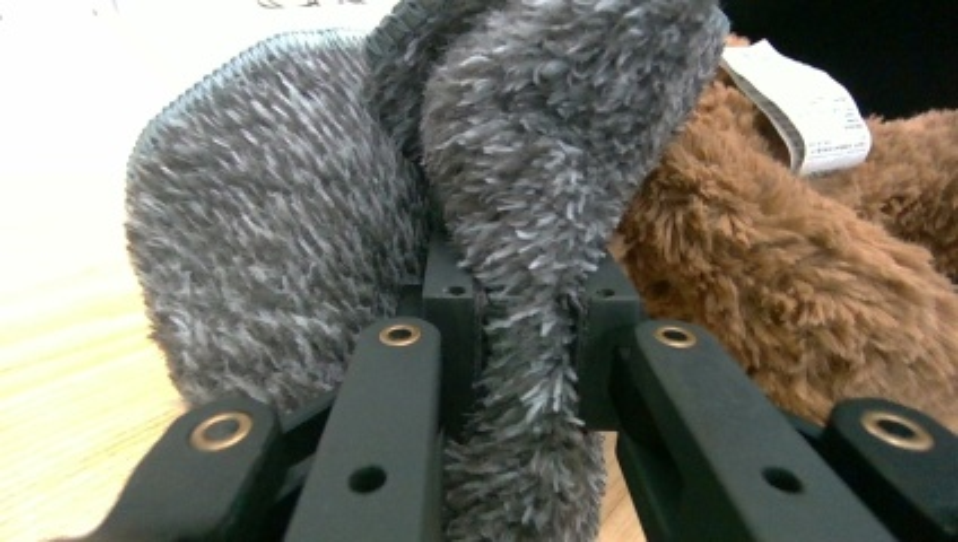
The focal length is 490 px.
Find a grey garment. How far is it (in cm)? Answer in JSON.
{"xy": [276, 231], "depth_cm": 10.2}
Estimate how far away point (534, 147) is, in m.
0.09
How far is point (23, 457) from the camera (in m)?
0.15
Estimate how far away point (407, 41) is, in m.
0.10
